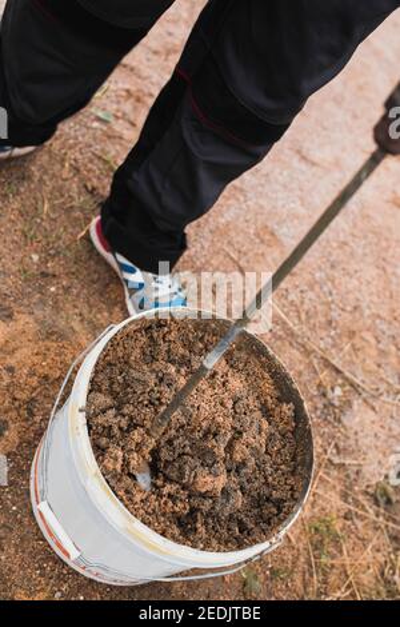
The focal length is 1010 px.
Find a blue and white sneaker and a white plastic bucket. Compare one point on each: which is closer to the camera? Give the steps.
Blue and white sneaker: at (139, 279), depth ≈ 164.6 cm
White plastic bucket: at (103, 514), depth ≈ 119.8 cm
Compare the depths: 119.8 < 164.6
Closer to the camera: white plastic bucket
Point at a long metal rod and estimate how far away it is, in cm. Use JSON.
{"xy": [268, 287], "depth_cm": 116.9}
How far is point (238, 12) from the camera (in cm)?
135.8
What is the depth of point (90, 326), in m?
1.637
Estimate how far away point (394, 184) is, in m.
2.243
